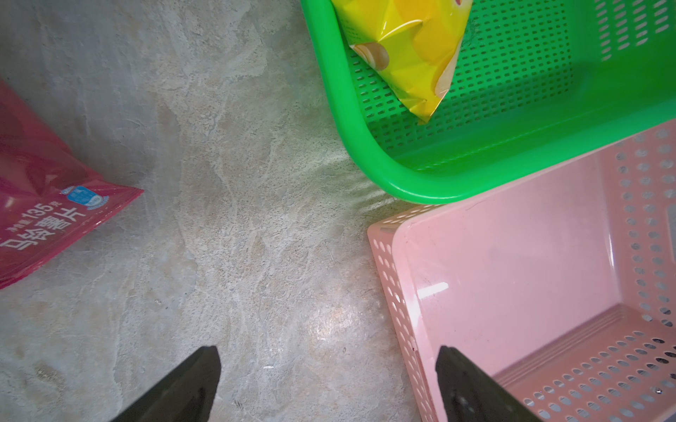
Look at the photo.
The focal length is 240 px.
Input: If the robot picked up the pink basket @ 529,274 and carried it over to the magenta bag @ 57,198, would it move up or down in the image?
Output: Up
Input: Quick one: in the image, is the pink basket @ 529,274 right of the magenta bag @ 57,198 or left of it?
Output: Right
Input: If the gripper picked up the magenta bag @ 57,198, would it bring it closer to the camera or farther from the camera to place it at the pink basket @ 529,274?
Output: Farther
